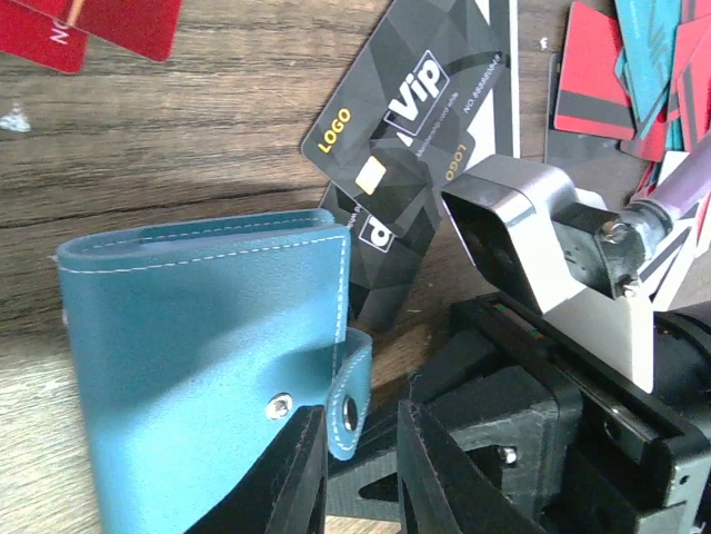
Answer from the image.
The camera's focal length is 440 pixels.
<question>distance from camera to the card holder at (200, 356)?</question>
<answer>0.106 m.</answer>
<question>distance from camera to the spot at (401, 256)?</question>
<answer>0.168 m.</answer>
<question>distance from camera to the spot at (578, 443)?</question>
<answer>0.134 m.</answer>
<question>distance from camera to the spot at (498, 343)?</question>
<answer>0.155 m.</answer>
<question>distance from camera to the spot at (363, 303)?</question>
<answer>0.163 m.</answer>
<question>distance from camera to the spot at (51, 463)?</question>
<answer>0.112 m.</answer>
